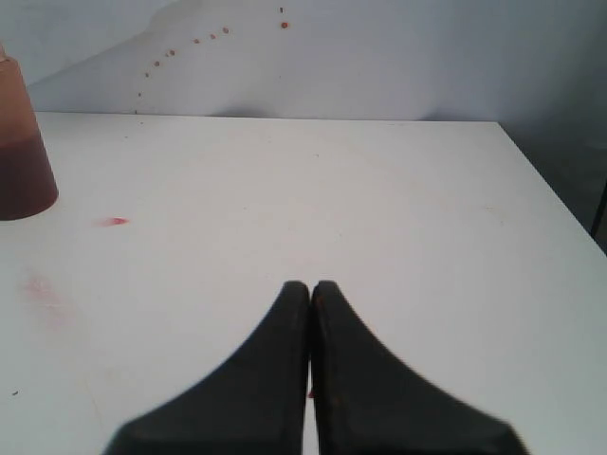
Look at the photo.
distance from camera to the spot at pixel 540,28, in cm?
about 66.1 cm

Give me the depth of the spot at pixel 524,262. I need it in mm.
about 436 mm

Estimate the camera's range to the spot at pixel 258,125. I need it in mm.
about 710 mm

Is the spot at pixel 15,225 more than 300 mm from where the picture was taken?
yes

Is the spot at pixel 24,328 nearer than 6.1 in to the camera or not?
no

